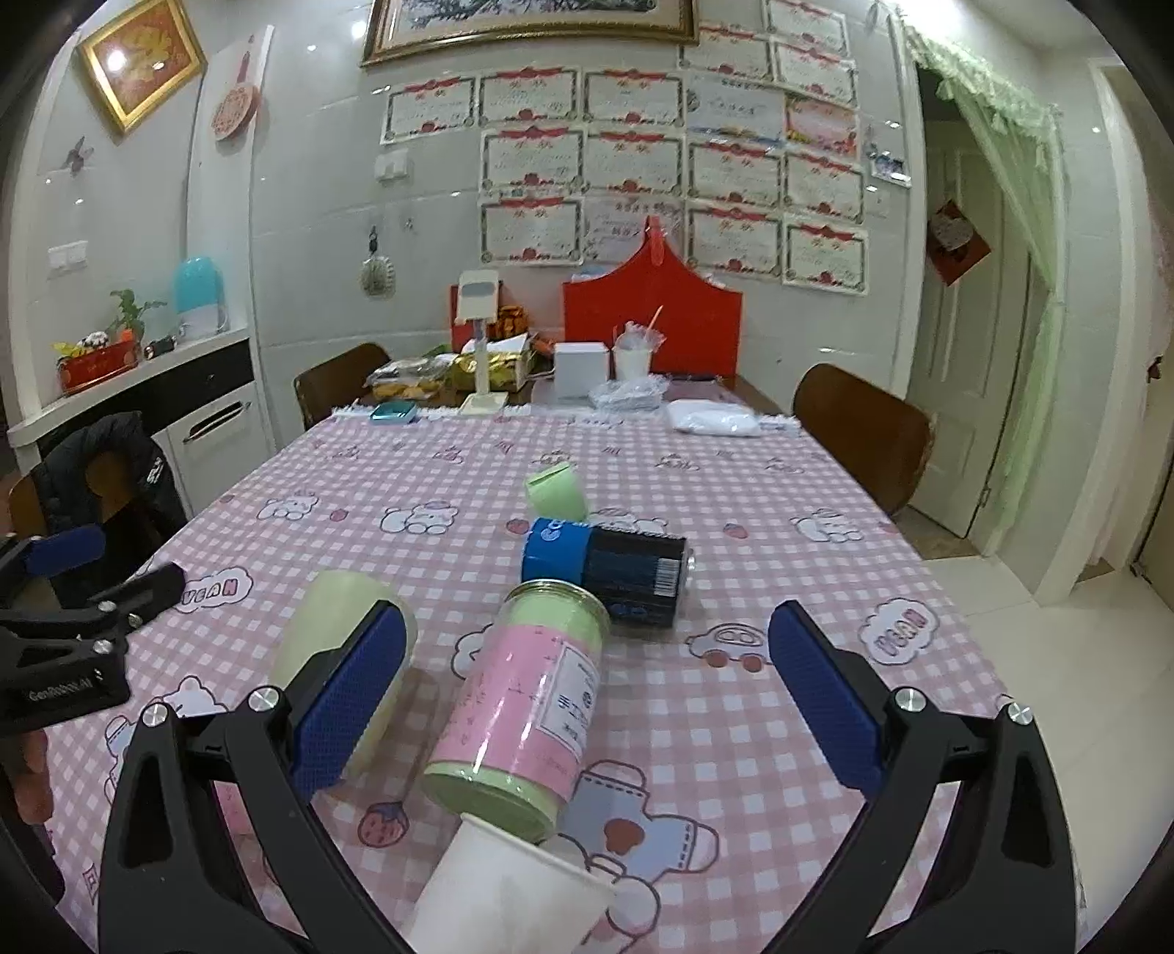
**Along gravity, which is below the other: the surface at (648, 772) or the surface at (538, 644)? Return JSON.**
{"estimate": "surface at (648, 772)"}

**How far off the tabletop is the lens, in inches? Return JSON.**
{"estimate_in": 9.3}

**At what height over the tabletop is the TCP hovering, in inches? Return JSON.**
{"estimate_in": 5.8}

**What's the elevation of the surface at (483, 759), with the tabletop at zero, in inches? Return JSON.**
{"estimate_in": 2.6}

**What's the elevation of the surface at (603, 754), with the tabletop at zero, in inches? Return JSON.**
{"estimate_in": 0.0}

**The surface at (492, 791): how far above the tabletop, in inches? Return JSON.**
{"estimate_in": 2.4}

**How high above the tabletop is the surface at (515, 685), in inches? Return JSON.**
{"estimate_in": 2.7}

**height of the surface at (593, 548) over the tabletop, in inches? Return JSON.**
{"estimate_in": 2.4}

